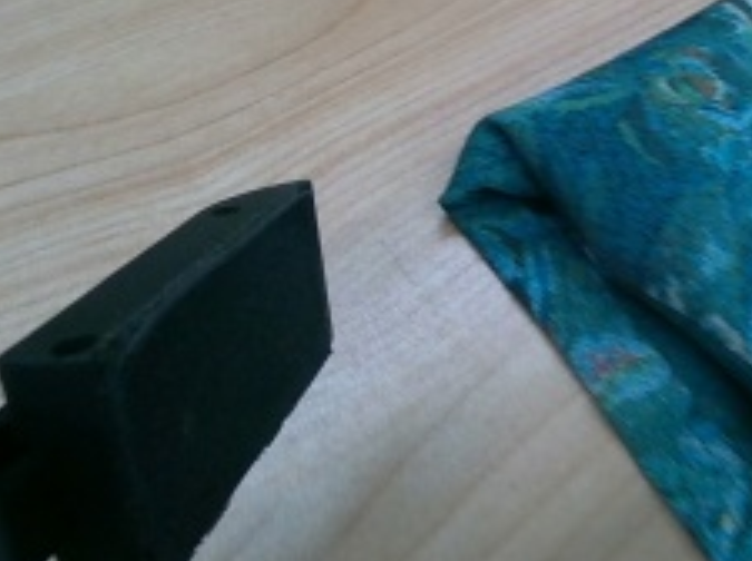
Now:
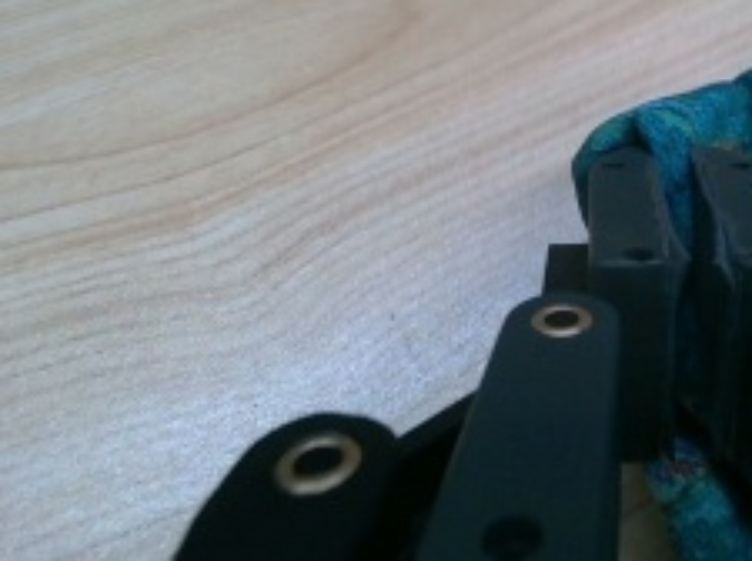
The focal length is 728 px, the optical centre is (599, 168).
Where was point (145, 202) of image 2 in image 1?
[148, 160]
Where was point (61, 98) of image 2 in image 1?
[52, 73]
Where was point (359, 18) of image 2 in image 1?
out of view
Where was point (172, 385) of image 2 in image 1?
hidden
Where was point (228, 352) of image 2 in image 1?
hidden
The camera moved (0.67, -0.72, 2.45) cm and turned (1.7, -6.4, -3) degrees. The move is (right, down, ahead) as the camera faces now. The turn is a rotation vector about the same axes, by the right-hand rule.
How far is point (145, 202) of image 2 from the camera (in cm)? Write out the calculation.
Match in image 1: (148, 160)
Lens distortion: small
With the camera's turn undone = (148, 160) rotated by (-1.7, 6.4, 3) degrees = (254, 161)
Shift in x = 254 − 145 = 109 px
Pixels from centre = 254 − 599 = -345 px
Depth = (focal length × move right − pixels from centre × move ahead) ÷ shift = (728 × 0.67 − (-345) × 2.45) ÷ 109 = (487.76 − (-845.25)) ÷ 109 = 1333.01 ÷ 109 = 12.2 cm
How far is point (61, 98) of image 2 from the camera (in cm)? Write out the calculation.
Match in image 1: (52, 73)
Lens distortion: small
With the camera's turn undone = (52, 73) rotated by (-1.7, 6.4, 3) degrees = (176, 77)
Shift in x = 176 − 61 = 115 px
Pixels from centre = 176 − 599 = -423 px
Depth = (focal length × move right − pixels from centre × move ahead) ÷ shift = (728 × 0.67 − (-423) × 2.45) ÷ 115 = (487.76 − (-1036.35)) ÷ 115 = 1524.11 ÷ 115 = 13.3 cm
